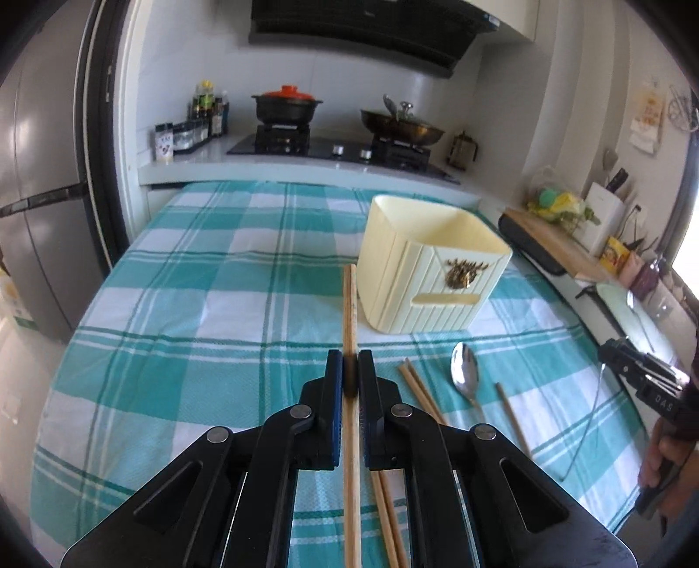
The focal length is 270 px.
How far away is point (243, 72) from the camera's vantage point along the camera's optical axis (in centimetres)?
81.4

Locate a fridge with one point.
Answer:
(39, 196)

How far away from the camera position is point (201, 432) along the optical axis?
0.185 metres

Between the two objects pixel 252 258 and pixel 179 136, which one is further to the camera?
pixel 179 136

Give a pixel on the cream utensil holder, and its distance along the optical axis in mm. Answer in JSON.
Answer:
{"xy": [430, 279], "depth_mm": 271}

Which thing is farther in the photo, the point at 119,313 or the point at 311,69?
the point at 311,69

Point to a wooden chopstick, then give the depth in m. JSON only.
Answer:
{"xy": [350, 301], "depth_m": 0.152}

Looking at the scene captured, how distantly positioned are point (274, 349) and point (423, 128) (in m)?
0.844

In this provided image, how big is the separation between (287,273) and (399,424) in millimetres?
329

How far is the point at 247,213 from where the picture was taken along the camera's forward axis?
0.499 meters

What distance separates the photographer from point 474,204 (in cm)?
76.9

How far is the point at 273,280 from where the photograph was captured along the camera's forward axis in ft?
1.169

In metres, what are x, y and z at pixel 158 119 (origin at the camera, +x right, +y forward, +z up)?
(-0.577, 0.549, 0.519)

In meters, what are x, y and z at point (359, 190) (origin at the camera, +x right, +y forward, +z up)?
(0.031, 0.688, 0.264)

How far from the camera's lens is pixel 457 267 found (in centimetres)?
26.5

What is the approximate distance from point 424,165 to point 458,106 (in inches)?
21.52

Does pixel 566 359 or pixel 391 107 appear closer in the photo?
pixel 566 359

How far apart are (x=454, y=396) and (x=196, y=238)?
0.450m

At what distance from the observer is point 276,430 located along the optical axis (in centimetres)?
6.4

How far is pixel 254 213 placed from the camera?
1.641 ft
